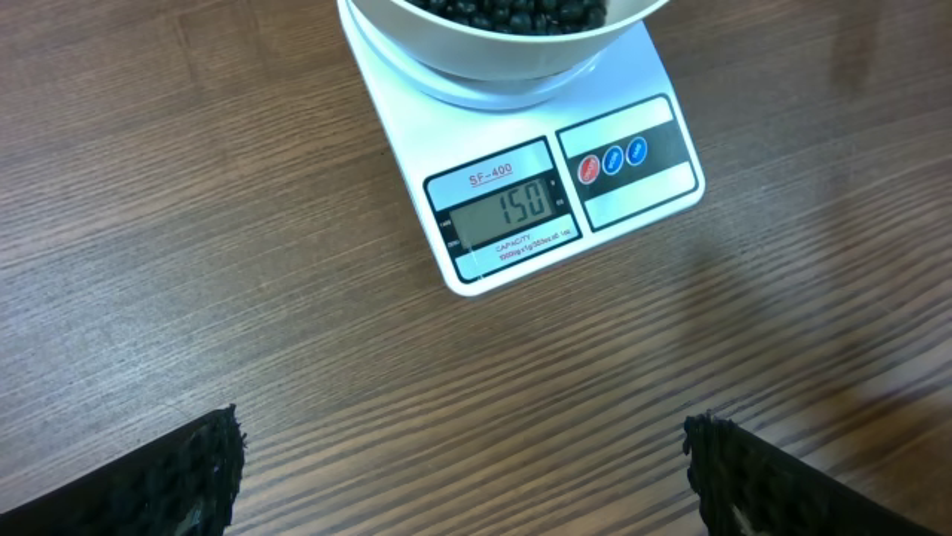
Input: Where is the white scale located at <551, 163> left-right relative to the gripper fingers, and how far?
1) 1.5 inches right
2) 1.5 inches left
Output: 1)
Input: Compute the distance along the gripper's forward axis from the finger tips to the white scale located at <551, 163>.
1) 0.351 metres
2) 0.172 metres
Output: 2)
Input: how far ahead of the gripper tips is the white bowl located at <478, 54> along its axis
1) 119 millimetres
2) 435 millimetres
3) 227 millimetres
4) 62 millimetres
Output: 1)
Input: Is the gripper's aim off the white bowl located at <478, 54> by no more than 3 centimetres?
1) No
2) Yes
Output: 1)
